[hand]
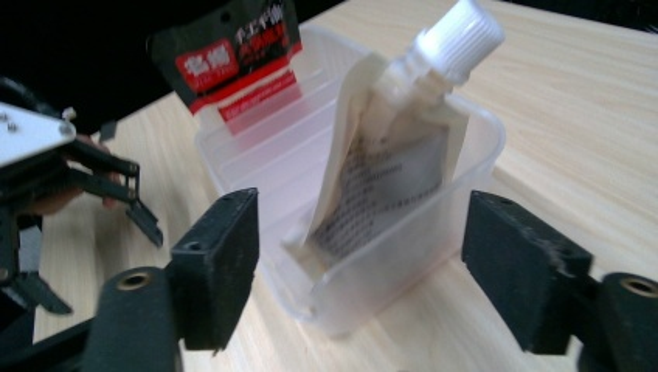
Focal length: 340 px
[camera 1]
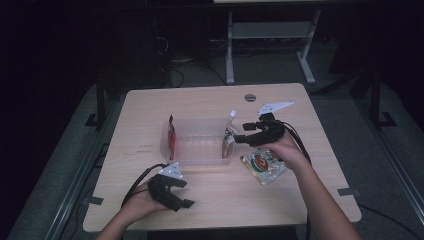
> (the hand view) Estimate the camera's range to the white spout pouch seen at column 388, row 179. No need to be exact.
150 mm
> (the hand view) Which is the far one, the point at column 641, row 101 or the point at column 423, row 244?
the point at column 641, row 101
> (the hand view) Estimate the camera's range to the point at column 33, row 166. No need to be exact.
235 mm
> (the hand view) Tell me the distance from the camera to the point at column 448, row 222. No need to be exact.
178 mm
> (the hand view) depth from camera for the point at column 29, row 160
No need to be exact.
229 mm
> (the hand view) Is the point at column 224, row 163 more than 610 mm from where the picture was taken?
no
